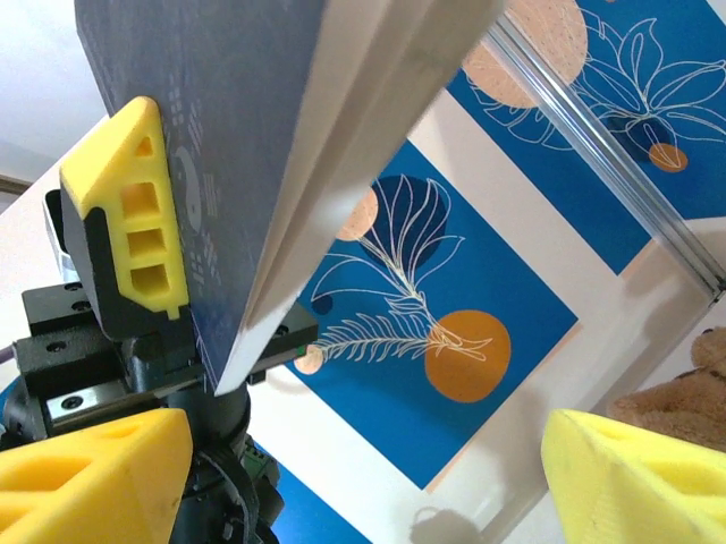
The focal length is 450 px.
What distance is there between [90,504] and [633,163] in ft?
2.94

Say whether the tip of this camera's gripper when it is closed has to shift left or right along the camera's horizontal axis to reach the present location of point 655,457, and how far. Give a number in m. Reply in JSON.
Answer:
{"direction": "right", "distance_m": 0.045}

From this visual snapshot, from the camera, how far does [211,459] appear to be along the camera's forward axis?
0.18m

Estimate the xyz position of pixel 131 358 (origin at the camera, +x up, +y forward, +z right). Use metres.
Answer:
(-0.027, 0.136, -0.070)

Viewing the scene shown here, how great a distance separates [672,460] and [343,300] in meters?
0.68

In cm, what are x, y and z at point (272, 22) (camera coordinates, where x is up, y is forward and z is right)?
(3.7, 6.6, -1.3)

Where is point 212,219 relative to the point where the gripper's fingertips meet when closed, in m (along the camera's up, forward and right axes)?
(0.046, 0.012, -0.037)

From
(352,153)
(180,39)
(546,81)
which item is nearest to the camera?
(352,153)

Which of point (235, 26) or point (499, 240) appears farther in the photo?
point (499, 240)

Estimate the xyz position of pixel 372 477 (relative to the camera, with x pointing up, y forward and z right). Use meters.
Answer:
(-0.352, 0.759, 0.020)

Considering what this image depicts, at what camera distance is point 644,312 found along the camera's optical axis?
2.690 ft

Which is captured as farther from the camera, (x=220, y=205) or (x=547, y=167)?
(x=547, y=167)

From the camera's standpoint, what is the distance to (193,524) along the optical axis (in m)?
0.20

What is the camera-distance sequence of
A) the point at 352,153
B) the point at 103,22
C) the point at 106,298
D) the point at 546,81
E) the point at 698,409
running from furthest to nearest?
1. the point at 546,81
2. the point at 698,409
3. the point at 103,22
4. the point at 106,298
5. the point at 352,153

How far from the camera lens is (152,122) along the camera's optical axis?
0.13 metres

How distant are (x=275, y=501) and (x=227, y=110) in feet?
0.84

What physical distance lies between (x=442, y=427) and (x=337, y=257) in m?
0.35

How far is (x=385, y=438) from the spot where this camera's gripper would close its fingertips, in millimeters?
711

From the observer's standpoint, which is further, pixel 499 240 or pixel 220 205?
pixel 499 240

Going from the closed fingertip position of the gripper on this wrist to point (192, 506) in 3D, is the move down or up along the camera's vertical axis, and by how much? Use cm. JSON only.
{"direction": "down", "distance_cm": 6.9}

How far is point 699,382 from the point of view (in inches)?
21.68

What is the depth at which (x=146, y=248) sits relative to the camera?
0.431 feet

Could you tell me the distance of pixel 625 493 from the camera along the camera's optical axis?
6.6 cm

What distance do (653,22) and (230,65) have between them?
676mm

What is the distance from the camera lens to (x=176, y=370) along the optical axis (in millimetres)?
145

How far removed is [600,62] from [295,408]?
717 mm

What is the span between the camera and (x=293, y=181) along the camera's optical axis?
71 mm
